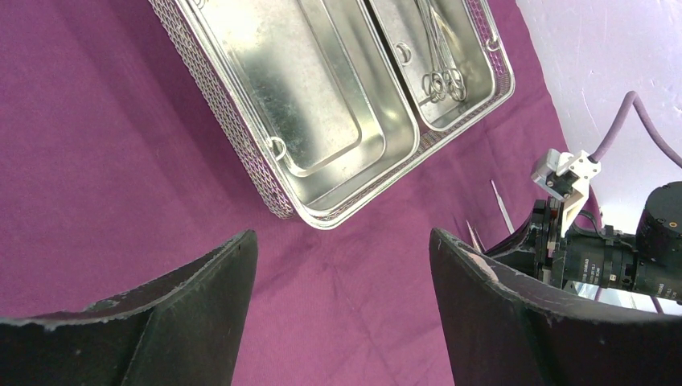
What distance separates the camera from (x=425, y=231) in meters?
0.410

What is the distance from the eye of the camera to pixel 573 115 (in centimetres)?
65.0

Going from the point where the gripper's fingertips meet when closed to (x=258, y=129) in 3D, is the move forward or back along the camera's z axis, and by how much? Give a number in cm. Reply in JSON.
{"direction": "forward", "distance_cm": 8.7}

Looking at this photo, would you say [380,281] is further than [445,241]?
Yes

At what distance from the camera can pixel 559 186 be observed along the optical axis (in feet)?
1.040

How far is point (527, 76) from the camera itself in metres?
0.579

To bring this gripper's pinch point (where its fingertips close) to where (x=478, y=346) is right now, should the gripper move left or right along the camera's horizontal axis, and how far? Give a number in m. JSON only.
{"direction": "right", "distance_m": 0.038}

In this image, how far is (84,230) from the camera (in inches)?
9.09

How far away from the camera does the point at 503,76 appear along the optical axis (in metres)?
0.432

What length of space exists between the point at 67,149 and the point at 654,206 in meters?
0.446

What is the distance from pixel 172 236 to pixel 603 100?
70.6 cm

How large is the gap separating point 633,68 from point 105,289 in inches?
29.68

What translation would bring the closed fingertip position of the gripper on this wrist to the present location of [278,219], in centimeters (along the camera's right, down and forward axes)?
(-5.9, 0.4, 16.1)

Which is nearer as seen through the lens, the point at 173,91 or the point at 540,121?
the point at 173,91

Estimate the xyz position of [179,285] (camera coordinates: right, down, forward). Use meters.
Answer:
(-0.042, 0.023, 0.086)

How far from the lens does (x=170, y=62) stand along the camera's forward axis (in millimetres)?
270

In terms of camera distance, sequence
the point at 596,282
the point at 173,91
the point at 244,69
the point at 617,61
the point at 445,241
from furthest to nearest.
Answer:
1. the point at 617,61
2. the point at 596,282
3. the point at 244,69
4. the point at 173,91
5. the point at 445,241

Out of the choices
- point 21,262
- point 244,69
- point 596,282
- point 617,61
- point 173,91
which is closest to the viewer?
point 21,262

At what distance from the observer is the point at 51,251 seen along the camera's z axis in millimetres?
220

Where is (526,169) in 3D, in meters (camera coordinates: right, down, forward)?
(0.286, -0.040, 0.551)

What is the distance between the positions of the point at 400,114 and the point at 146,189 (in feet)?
0.779

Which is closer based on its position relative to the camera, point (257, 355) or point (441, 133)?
point (257, 355)

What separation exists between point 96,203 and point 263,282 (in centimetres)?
13.6

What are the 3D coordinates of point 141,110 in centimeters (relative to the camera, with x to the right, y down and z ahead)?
(-15.3, -6.2, 25.6)

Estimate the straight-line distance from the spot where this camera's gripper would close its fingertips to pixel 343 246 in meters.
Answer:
0.198

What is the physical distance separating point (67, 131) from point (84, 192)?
1.66 inches

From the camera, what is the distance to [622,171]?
25.40 inches
